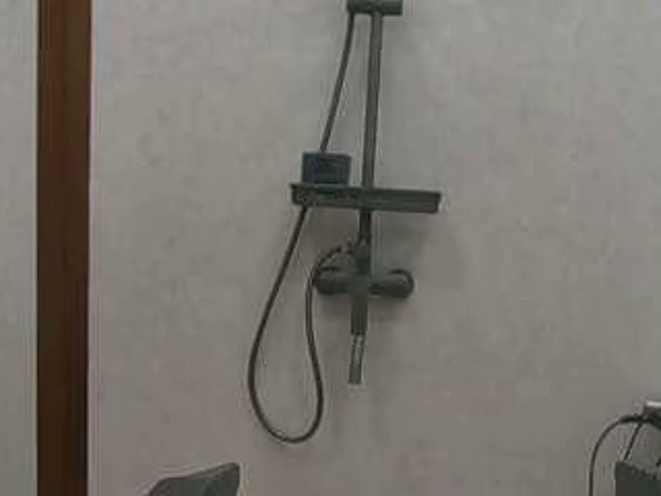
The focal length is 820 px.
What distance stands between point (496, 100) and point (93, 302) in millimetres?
883

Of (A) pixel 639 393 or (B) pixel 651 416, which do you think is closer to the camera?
(B) pixel 651 416

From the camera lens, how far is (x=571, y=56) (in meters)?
1.547

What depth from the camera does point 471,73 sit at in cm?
156.7

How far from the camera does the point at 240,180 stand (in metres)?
1.616

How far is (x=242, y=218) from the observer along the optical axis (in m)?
1.619

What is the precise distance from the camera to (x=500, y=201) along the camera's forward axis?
5.152ft

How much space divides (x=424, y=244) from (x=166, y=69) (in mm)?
606

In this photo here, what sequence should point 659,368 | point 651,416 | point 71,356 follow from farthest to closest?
1. point 659,368
2. point 651,416
3. point 71,356

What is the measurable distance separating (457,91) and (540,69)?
0.536 ft

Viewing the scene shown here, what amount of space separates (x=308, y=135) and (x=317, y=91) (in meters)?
0.084

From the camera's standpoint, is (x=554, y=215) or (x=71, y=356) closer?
(x=71, y=356)

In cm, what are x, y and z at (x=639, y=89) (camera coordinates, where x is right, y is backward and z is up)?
(59.2, -153.7, 30.3)

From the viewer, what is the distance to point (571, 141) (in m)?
1.553

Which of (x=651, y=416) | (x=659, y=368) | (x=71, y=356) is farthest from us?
(x=659, y=368)

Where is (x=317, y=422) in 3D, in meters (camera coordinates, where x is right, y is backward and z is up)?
(-0.025, -1.579, -0.341)

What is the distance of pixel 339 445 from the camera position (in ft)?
5.309

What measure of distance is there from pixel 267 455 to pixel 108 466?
323 millimetres

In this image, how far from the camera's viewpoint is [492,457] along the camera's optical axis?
62.60 inches

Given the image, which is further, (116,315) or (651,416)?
(116,315)

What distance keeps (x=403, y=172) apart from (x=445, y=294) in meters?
0.251

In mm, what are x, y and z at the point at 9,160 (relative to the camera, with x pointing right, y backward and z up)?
(-631, -1660, 171)

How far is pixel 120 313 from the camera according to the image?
5.410ft
